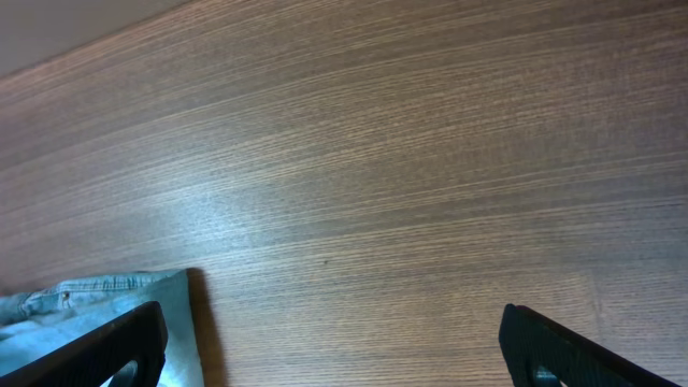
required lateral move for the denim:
left
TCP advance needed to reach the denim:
18 centimetres
